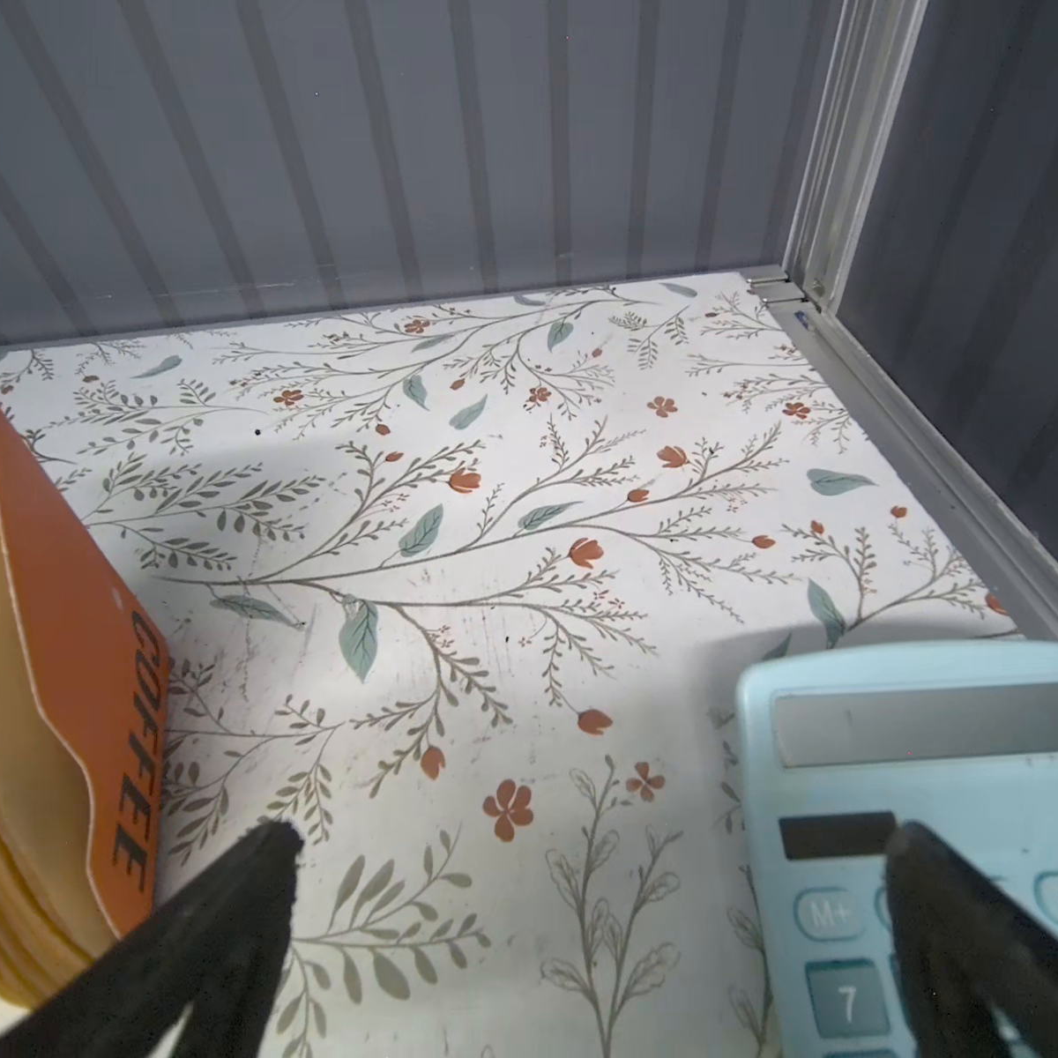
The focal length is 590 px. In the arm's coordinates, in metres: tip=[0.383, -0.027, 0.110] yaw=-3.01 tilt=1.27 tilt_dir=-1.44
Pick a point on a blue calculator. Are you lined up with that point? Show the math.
Blue calculator: at (979, 740)
Going straight down, the gripper lands at: (583, 988)
Gap right in the image ≈ 0.115 m
Gap up in the image ≈ 0.049 m
Image right, in the arm's axes = (cos(yaw), sin(yaw)) = (cos(-3.01), sin(-3.01)) = (-0.991, -0.131)
Image up, in the arm's axes = (-sin(yaw), cos(yaw)) = (0.131, -0.991)
Move = gap right × image right + gap up × image up = 0.115 × (-0.991, -0.131) + 0.049 × (0.131, -0.991) = (-0.108, -0.064) m
Goal = tip + move = (0.383, -0.027) + (-0.108, -0.064) = (0.275, -0.091) m
Distance to move = √((-0.108)² + (-0.064)²) = 0.126 m
Lined up (within 0.02 m)? 0.126 ≥ 0.02, so no
